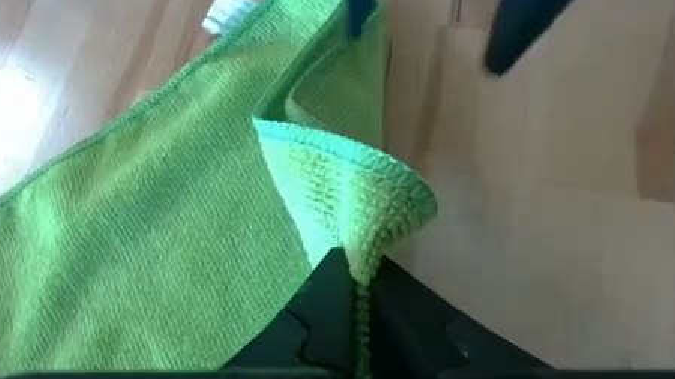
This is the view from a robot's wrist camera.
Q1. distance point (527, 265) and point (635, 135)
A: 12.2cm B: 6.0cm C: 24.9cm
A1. B

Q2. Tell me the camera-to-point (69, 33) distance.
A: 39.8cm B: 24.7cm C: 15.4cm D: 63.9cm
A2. B

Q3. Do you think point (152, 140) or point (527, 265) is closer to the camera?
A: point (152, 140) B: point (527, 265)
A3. B

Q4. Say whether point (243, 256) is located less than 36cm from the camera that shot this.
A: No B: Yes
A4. B

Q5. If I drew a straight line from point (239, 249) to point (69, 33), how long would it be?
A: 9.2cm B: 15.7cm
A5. B

